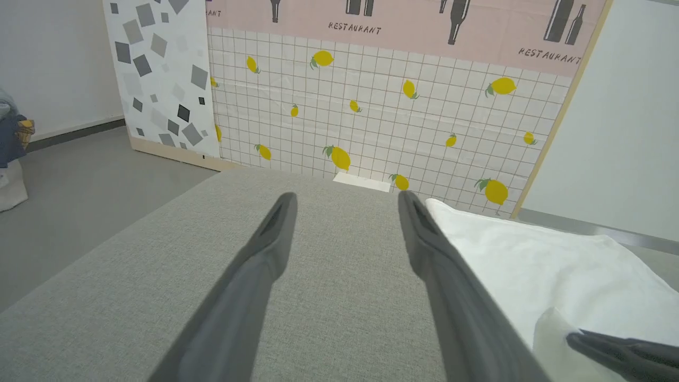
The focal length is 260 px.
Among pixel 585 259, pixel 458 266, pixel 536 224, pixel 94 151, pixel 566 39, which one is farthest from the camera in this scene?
pixel 94 151

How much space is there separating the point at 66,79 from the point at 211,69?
3.298 feet

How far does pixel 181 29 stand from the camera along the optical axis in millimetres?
982

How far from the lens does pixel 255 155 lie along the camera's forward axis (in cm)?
118.2

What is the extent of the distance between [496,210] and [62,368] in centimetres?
113.8

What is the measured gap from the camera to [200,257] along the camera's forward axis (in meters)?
0.33

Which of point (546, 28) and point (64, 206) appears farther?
point (64, 206)

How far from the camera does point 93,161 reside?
1275 millimetres

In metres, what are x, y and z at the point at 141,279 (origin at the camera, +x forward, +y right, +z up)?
(0.289, -0.222, -0.111)

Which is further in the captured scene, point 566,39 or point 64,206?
point 64,206

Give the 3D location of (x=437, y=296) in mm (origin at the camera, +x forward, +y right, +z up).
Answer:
(87, 33, -39)

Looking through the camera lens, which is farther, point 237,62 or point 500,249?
point 237,62

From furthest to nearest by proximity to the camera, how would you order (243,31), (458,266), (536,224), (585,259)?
(536,224) → (243,31) → (585,259) → (458,266)

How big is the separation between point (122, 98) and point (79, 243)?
0.76 meters

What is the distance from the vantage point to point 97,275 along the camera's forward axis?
0.945 feet

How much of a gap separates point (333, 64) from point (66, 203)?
3.744 feet

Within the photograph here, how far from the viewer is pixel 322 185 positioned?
0.53 meters

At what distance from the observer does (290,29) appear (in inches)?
35.28

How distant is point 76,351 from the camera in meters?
0.21

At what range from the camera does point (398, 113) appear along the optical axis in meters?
0.93

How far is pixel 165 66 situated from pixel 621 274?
1481 mm

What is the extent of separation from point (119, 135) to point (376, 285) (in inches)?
76.57

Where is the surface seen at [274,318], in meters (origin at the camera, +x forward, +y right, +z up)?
(0.263, -0.064, -0.139)
